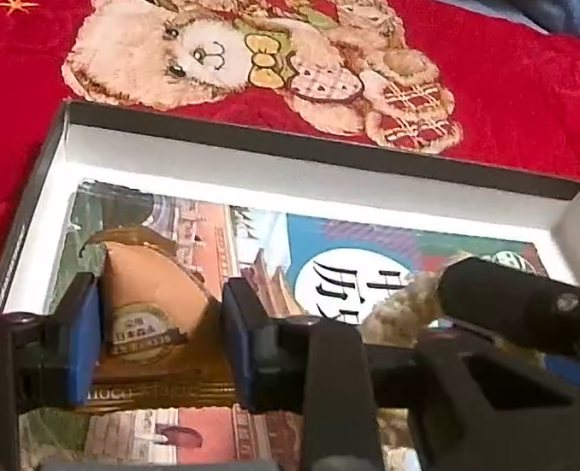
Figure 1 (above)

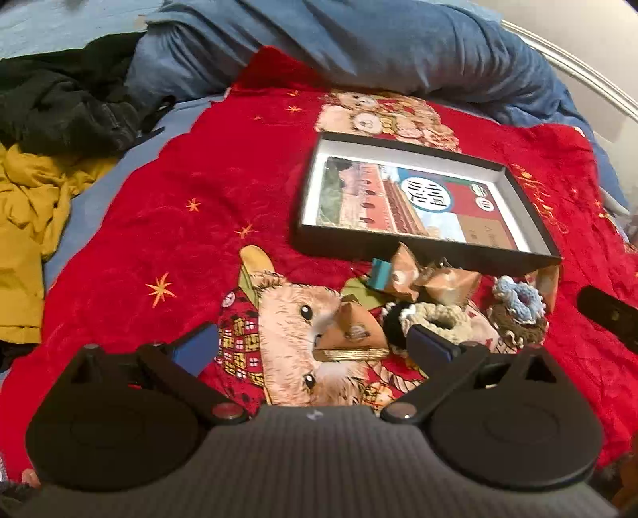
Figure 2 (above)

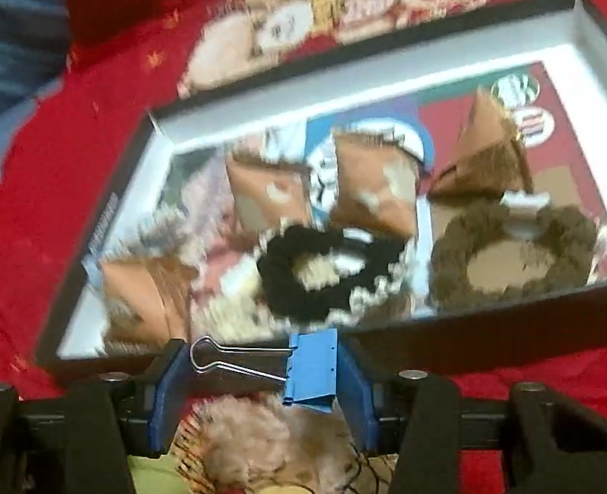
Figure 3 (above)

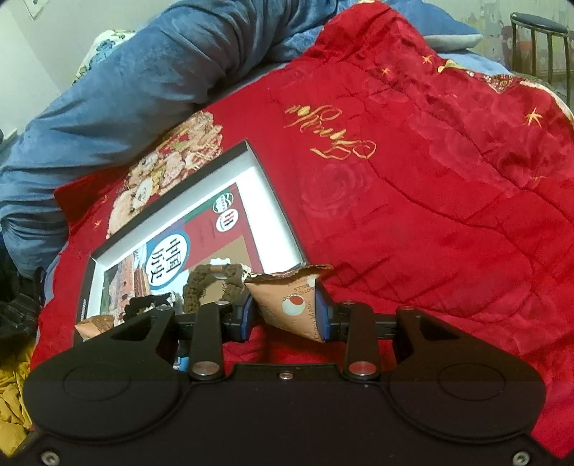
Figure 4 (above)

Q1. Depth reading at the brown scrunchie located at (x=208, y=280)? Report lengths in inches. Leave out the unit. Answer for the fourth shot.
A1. 9.6

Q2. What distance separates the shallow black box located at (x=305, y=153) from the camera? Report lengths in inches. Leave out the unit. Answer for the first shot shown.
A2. 13.3

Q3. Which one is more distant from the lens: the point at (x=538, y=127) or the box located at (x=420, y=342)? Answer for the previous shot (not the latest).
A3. point at (x=538, y=127)

